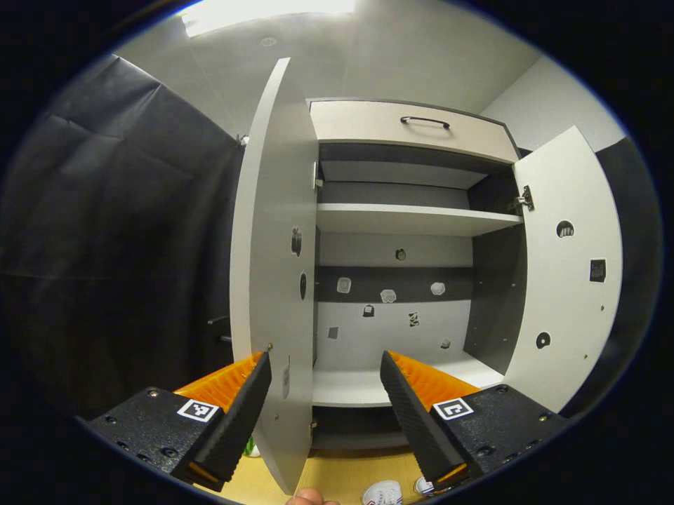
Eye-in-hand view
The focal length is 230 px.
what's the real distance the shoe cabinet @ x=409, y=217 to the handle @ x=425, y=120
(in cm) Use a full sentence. distance from the shoe cabinet @ x=409, y=217 to the handle @ x=425, y=120 is roughly 26.7 cm
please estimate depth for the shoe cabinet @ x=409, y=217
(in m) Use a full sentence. From where the picture was taken, the shoe cabinet @ x=409, y=217 is about 0.419 m away.
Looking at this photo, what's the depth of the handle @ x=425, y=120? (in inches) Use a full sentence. From the viewpoint of this photo, the handle @ x=425, y=120 is 15.5 in away.
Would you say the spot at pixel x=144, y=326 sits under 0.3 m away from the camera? no
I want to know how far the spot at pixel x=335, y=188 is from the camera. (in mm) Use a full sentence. From the viewpoint of this photo, the spot at pixel x=335, y=188 is 621 mm away.
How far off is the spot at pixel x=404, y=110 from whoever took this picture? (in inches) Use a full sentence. The spot at pixel x=404, y=110 is at a depth of 16.3 in.
